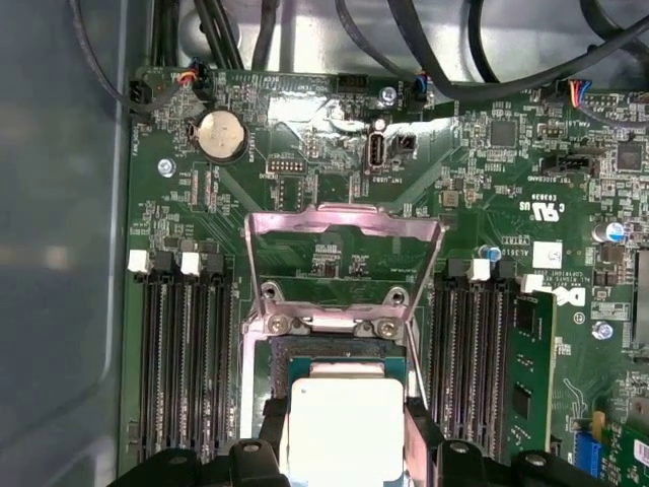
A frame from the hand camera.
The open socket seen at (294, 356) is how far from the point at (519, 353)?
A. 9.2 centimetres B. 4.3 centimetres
A. 9.2 centimetres
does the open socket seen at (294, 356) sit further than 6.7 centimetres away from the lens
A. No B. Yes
B. Yes
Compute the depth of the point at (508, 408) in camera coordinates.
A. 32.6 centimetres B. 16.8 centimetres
B. 16.8 centimetres
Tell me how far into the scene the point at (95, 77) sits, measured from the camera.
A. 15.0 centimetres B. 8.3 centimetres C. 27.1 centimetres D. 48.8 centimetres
A. 15.0 centimetres
